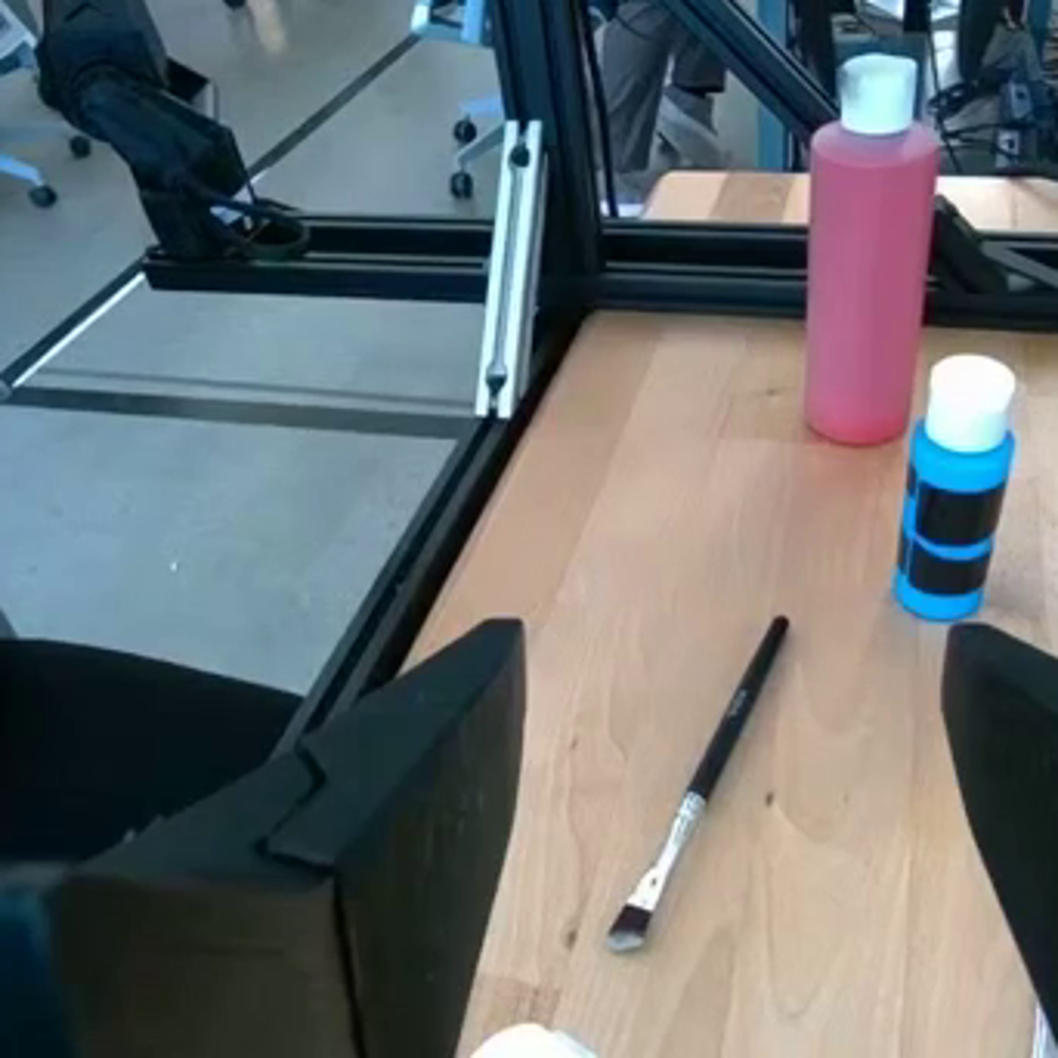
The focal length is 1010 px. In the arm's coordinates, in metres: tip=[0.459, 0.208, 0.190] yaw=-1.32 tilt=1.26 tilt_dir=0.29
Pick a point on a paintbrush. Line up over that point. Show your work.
Paintbrush: at (632, 923)
Where the gripper would land: below the image
Error right in the image ≈ -0.037 m
Error up in the image ≈ 0.076 m
Image right, in the arm's axes = (cos(yaw), sin(yaw)) = (cos(-1.32), sin(-1.32)) = (0.248, -0.969)
Image up, in the arm's axes = (-sin(yaw), cos(yaw)) = (0.969, 0.248)
Move = error right × image right + error up × image up = -0.037 × (0.248, -0.969) + 0.076 × (0.969, 0.248) = (0.064, 0.055) m
Target = tip + move = (0.459, 0.208) + (0.064, 0.055) = (0.523, 0.263) m
Distance to move = √(0.064² + 0.055²) = 0.084 m
Lined up before moving (within 0.02 m)? 0.084 ≥ 0.02, so no
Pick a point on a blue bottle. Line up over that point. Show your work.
Blue bottle: at (960, 440)
Where the gripper would land: below the image
Error right in the image ≈ 0.077 m
Error up in the image ≈ 0.196 m
Image right, in the arm's axes = (cos(yaw), sin(yaw)) = (cos(-1.32), sin(-1.32)) = (0.248, -0.969)
Image up, in the arm's axes = (-sin(yaw), cos(yaw)) = (0.969, 0.248)
Move = error right × image right + error up × image up = 0.077 × (0.248, -0.969) + 0.196 × (0.969, 0.248) = (0.209, -0.026) m
Target = tip + move = (0.459, 0.208) + (0.209, -0.026) = (0.668, 0.182) m
Distance to move = √(0.209² + (-0.026)²) = 0.211 m
Lined up before moving (within 0.02 m)? 0.211 ≥ 0.02, so no
